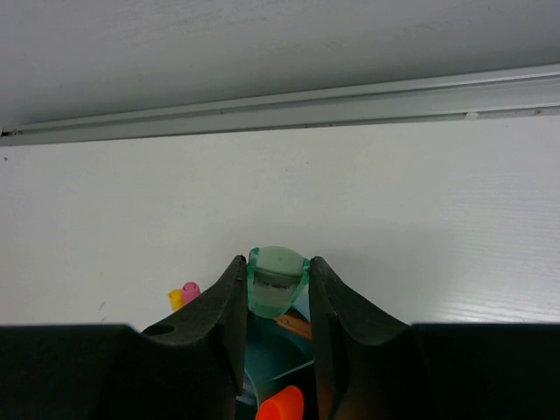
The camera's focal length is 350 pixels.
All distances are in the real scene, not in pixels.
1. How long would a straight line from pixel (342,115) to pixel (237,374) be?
approx. 31.7 cm
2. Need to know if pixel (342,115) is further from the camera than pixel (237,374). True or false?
true
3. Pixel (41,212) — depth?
approx. 49.3 cm
